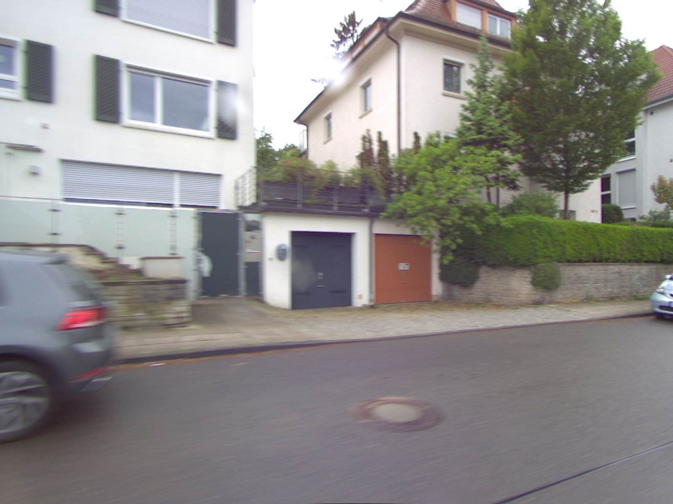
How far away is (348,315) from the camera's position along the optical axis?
29.4ft

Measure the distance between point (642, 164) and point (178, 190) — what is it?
82.4 ft

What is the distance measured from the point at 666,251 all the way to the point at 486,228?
7137 mm

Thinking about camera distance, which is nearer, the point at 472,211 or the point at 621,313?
the point at 621,313

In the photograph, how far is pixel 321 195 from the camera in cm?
1212

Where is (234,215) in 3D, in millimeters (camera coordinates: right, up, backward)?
(-2623, 906, -10847)

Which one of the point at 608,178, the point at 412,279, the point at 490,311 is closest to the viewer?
the point at 490,311

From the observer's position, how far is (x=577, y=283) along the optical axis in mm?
12465

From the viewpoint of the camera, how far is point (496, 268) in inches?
497

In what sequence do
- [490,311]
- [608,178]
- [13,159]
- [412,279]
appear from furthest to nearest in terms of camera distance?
[608,178], [412,279], [13,159], [490,311]

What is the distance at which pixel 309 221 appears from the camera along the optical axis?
11.9m

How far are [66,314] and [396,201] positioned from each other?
9175 mm

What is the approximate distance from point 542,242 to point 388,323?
6307mm

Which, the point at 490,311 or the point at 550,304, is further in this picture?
the point at 550,304

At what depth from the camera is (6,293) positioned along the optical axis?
3357mm

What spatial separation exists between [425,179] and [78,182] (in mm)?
9590

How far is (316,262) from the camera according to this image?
12.4 meters

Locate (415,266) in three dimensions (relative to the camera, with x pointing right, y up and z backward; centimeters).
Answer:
(267, -47, -1380)

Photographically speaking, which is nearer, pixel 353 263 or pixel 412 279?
pixel 353 263

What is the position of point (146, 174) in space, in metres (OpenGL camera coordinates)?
(-5.59, 2.21, -12.57)

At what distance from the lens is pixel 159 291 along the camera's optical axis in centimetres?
737

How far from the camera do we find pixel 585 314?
9.80 m

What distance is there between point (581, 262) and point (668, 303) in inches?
127
